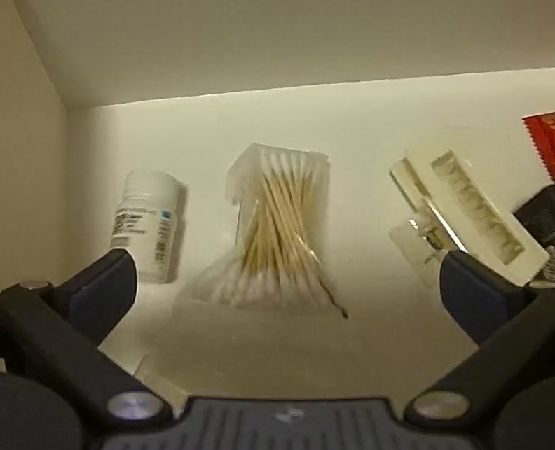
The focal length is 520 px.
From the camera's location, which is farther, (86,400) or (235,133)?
(235,133)

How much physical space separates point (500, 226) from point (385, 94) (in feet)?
0.328

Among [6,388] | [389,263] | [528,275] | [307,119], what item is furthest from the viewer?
[307,119]

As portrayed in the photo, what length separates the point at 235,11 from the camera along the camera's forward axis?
0.208 m

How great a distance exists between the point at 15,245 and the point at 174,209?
78 millimetres

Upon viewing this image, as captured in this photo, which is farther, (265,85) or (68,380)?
(265,85)

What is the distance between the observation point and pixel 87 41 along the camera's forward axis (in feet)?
0.692

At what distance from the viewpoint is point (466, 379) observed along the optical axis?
71 mm

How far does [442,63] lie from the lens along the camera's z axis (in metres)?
0.271

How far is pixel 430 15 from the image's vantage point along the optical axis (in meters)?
0.228

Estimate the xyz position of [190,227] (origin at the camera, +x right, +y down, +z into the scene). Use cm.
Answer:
(-4.2, 0.2, 24.8)

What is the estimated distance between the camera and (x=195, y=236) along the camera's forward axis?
9.73 inches

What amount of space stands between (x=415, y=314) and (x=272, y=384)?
2.96 inches

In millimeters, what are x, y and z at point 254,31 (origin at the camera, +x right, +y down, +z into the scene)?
(-11, -87, 223)

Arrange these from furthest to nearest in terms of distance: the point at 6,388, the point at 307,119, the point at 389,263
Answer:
the point at 307,119 → the point at 389,263 → the point at 6,388

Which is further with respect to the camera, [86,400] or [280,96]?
[280,96]

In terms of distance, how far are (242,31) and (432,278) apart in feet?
0.480

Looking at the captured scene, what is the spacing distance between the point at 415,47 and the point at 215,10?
0.109m

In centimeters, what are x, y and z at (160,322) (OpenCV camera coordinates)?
(-5.2, 4.5, 22.9)

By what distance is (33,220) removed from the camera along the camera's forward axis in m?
0.198

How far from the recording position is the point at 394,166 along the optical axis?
0.265m

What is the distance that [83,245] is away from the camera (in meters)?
0.240

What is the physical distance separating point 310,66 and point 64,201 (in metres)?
0.141
